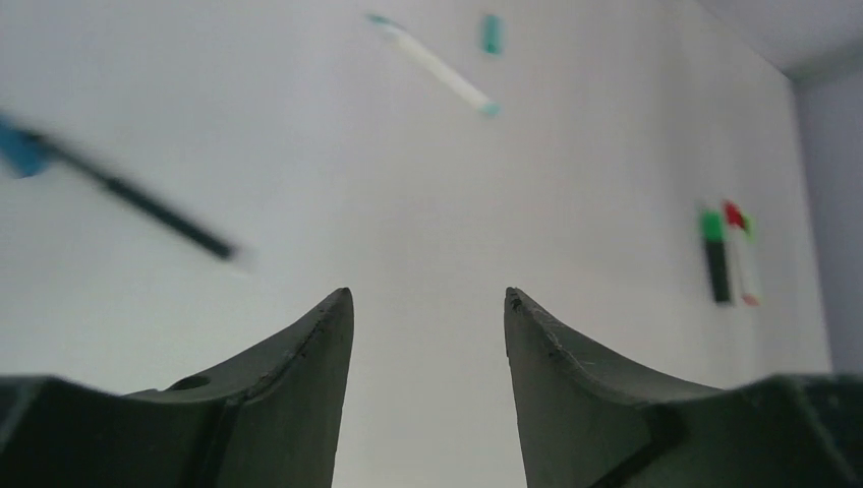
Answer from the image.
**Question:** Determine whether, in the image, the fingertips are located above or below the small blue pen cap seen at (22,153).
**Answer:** below

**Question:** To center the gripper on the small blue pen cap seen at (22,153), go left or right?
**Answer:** left

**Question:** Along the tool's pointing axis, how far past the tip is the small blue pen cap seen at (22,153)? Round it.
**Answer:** 8 centimeters

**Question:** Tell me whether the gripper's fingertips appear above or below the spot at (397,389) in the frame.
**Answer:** above

